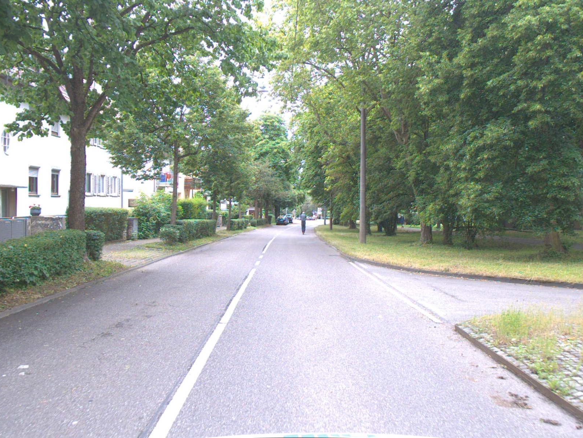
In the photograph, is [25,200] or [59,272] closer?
[59,272]

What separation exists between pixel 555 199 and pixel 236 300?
14252mm

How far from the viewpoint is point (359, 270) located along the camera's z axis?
17426mm

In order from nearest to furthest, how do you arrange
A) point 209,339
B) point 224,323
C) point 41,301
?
point 209,339
point 224,323
point 41,301

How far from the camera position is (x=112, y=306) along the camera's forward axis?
1001 cm

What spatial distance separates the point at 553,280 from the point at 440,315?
605cm

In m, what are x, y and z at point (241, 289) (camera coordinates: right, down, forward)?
(-1.05, 1.41, 12.40)

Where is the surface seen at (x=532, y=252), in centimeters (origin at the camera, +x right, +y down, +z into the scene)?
(992, 129, 2408)

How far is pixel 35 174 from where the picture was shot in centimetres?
2740

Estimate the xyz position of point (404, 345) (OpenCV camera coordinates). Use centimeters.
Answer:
(136, 145, 712)

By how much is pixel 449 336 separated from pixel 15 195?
22548 millimetres

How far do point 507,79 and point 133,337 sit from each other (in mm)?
15004

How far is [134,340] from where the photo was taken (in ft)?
23.8

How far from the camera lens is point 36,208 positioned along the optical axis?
77.2ft

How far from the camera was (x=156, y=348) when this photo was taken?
682 cm

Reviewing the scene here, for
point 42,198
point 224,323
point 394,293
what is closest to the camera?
point 224,323

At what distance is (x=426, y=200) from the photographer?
27755 mm

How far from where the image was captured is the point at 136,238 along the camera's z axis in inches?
1297

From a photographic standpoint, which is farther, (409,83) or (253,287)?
(409,83)

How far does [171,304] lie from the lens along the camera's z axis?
33.6ft

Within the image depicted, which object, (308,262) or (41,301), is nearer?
(41,301)

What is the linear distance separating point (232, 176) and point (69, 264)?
2833 centimetres

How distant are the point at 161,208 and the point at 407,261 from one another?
73.0ft
